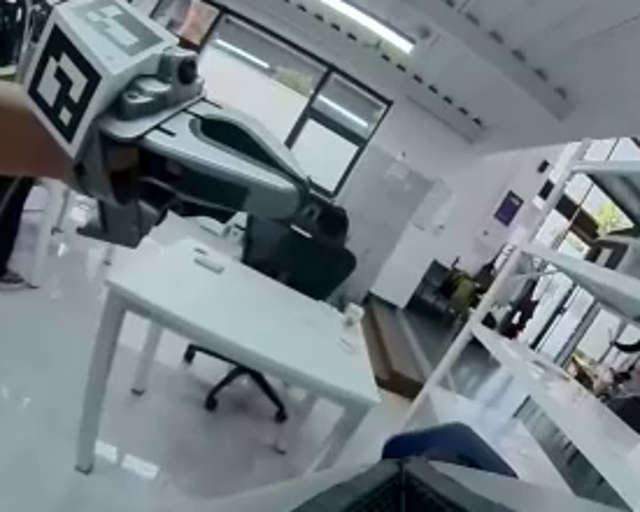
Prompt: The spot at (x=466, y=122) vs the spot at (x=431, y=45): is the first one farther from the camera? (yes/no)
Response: Yes.

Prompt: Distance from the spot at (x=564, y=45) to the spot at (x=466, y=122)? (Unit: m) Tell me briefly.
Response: Looks like 2.48 m.

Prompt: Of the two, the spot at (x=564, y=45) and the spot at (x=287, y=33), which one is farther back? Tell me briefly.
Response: It's the spot at (x=287, y=33).

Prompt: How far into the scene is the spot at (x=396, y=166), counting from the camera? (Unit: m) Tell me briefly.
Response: The depth is 4.22 m.

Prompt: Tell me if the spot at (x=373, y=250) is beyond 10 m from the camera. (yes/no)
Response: No.

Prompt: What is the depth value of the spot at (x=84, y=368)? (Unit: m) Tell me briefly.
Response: It's about 1.59 m away.

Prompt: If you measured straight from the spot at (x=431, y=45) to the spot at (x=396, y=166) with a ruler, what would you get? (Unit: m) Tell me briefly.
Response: Somewhere around 1.46 m.

